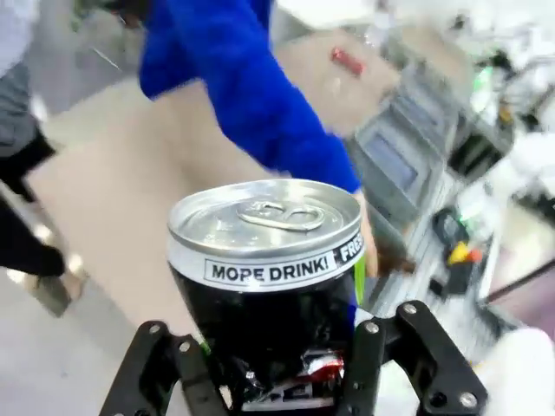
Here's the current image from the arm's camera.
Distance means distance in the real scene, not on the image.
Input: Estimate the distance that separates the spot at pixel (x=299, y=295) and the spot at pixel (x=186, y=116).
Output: Best guess: 23.7 inches.
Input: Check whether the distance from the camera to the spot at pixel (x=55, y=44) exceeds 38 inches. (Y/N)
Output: Y
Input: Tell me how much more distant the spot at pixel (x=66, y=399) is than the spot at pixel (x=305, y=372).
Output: The spot at pixel (x=66, y=399) sits 30.9 inches further back.
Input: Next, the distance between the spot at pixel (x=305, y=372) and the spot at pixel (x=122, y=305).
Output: Around 15.3 inches, point to point.
